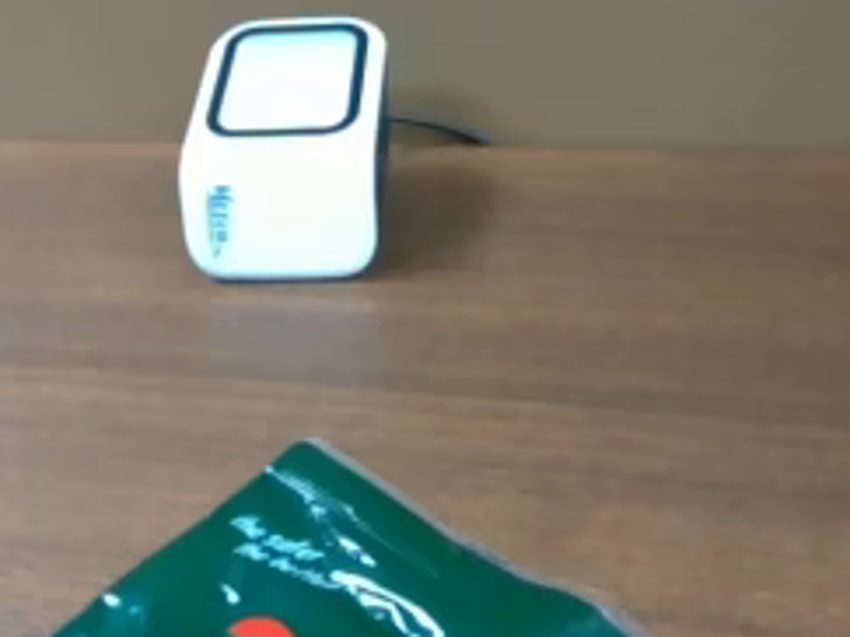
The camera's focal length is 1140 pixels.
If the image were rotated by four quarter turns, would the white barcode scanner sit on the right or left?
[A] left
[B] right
A

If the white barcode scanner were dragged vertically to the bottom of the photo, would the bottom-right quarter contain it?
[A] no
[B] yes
A

